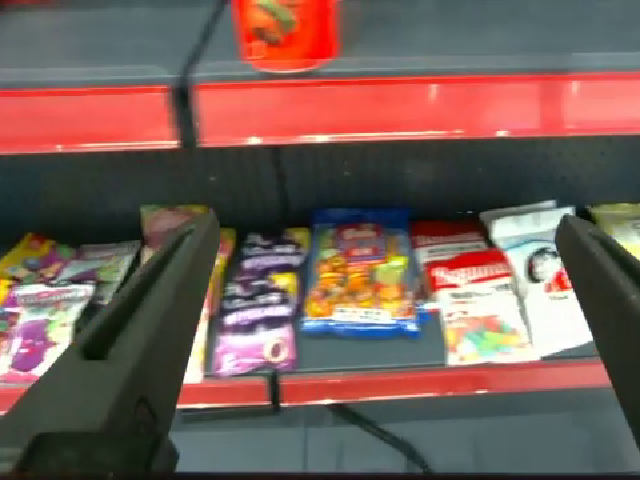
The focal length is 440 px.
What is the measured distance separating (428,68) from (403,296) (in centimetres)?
39.9

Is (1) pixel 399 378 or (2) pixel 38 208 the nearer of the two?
(1) pixel 399 378

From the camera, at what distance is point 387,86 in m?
0.279

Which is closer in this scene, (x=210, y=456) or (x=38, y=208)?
(x=38, y=208)

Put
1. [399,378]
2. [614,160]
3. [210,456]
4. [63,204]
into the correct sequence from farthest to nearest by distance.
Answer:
[210,456], [63,204], [614,160], [399,378]

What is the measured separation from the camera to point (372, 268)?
0.658 metres

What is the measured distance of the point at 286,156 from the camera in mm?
692

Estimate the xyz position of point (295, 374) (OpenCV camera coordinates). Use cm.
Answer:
(-3.1, 17.9, 58.5)

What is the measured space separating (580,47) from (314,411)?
0.850m

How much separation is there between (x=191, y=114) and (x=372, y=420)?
803mm

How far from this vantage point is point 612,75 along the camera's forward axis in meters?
0.270

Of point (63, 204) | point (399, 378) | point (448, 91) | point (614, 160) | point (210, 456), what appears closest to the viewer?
point (448, 91)

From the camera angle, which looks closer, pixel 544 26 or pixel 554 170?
pixel 544 26

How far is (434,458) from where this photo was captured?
864 millimetres

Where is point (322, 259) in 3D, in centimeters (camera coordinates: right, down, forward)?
(0.5, 3.1, 67.6)

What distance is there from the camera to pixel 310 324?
60.9 cm

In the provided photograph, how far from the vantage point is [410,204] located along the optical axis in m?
0.751

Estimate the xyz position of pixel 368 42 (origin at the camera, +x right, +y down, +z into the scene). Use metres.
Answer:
(0.034, -0.137, 0.306)

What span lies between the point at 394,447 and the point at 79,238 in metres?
0.720

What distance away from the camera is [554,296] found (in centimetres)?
60.1

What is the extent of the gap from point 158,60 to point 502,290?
51.1 centimetres

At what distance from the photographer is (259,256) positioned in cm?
71.8

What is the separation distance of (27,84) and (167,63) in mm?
88
